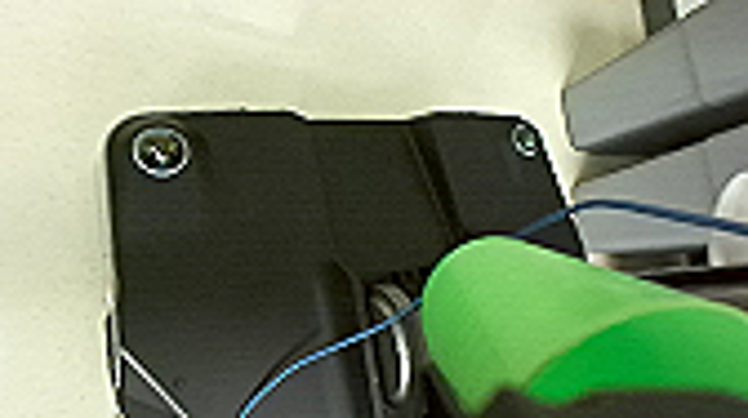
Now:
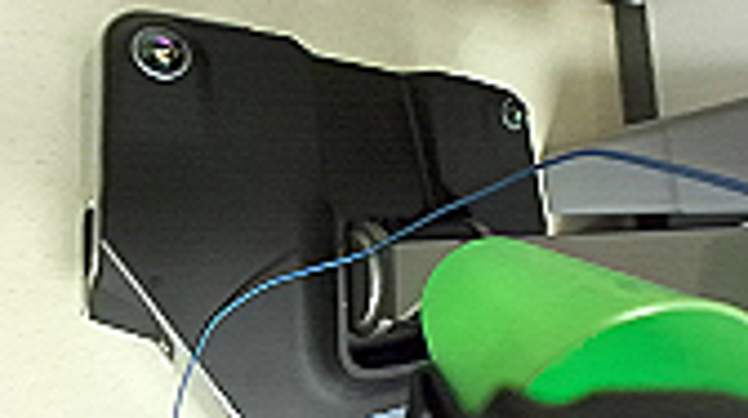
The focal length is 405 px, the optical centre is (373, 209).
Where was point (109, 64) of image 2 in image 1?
[112, 173]
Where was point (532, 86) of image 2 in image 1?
[544, 100]
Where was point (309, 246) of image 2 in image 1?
[330, 324]
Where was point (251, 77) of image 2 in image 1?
[251, 157]
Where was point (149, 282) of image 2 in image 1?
[171, 384]
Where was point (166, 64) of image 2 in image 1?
[167, 161]
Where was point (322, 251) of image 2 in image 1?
[344, 326]
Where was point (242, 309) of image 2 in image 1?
[269, 398]
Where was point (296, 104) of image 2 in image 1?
[298, 175]
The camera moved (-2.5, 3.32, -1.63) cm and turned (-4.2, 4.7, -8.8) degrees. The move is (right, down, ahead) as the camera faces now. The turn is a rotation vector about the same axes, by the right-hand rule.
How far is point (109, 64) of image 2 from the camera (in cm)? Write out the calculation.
Match in image 1: (112, 173)
Lens distortion: small
With the camera's turn undone = (112, 173) rotated by (4.2, -4.7, 8.8) degrees = (70, 95)
Parallax in x = 70 - 109 = -39 px
Pixels from centre = 70 - 373 = -303 px
Depth = (focal length × move right - pixels from centre × move ahead) / parallax = (405 × (-2.5) - (-303) × (-1.63)) / (-39) = (-1012.5 - 493.89) / (-39) = -1506.39 / (-39) = 38.6 cm
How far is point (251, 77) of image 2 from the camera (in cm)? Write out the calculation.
Match in image 1: (251, 157)
Lens distortion: small
With the camera's turn undone = (251, 157) rotated by (4.2, -4.7, 8.8) degrees = (224, 103)
Parallax in x = 224 - 251 = -27 px
Pixels from centre = 224 - 373 = -149 px
Depth = (focal length × move right - pixels from centre × move ahead) / parallax = (405 × (-2.5) - (-149) × (-1.63)) / (-27) = (-1012.5 - 242.87) / (-27) = -1255.37 / (-27) = 46.5 cm
